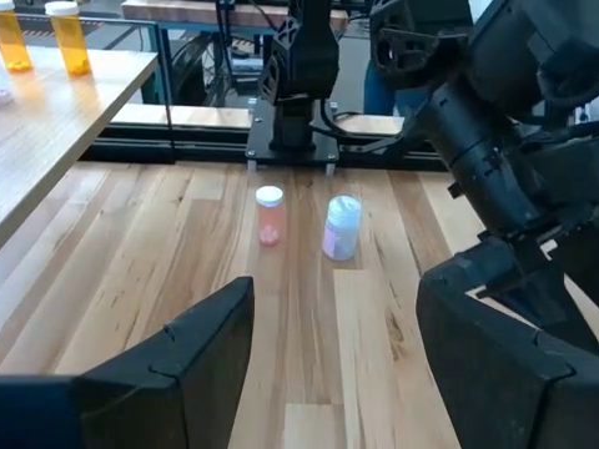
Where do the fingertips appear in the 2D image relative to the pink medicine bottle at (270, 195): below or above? Below.
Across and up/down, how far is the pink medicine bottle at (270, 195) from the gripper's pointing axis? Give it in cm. Left: 4.8 cm and down: 5.1 cm.
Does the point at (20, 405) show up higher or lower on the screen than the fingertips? Lower.
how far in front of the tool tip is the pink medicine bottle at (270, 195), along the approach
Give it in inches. 11.5 in.
